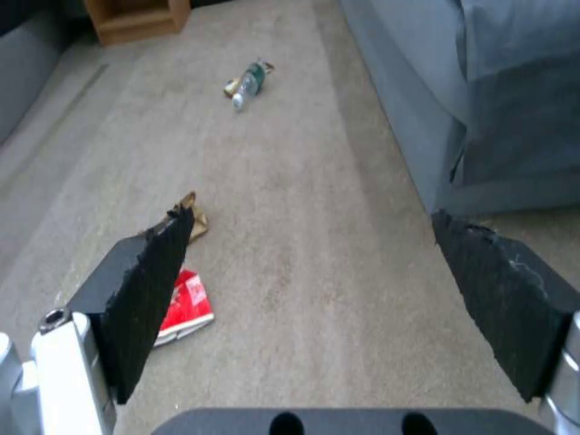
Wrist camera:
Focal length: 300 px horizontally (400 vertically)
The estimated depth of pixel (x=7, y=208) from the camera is 76.6 cm.
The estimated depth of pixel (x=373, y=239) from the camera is 57.3 cm.
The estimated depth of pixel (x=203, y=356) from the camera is 47.4 cm.
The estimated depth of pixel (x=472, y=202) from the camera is 53.4 cm.
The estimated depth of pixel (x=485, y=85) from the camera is 36.2 cm.
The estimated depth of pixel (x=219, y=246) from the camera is 60.7 cm.
